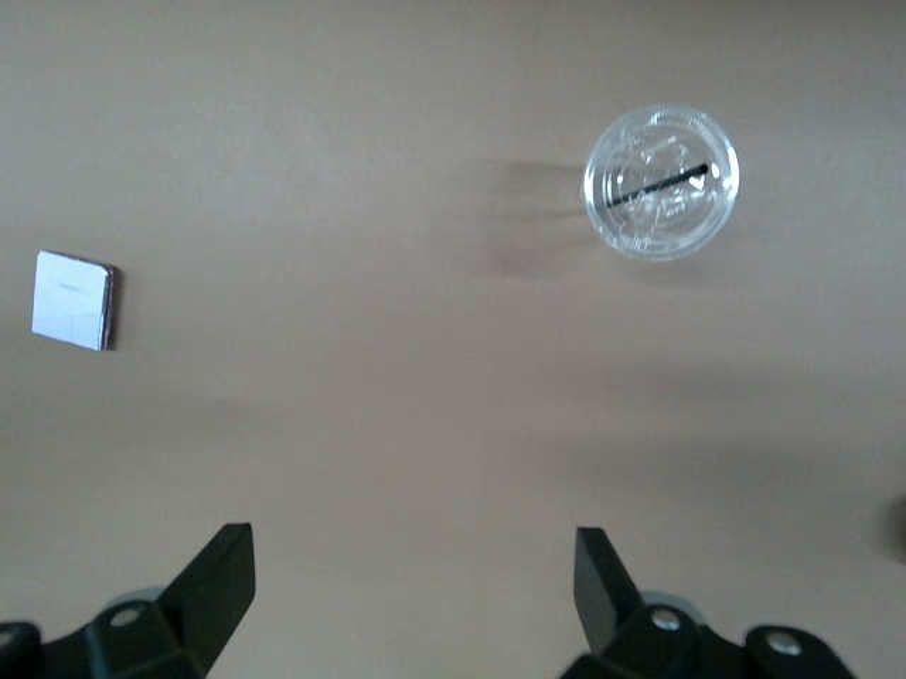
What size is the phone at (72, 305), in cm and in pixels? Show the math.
Real size ≈ 8.8 cm
Edges: (68, 342), (78, 258)
Size in pixels = √((78 - 68)² + (342 - 258)²) = 85 px
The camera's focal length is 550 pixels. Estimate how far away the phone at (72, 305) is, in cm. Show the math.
Distance = focal length · real size / size in pixels = 550 · 8.8 / 85 = 56.9 cm
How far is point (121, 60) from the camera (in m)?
0.509
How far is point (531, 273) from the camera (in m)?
0.510
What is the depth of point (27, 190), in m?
0.538
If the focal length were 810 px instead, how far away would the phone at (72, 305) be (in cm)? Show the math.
Distance = focal length · real size / size in pixels = 810 · 8.8 / 85 = 83.9 cm
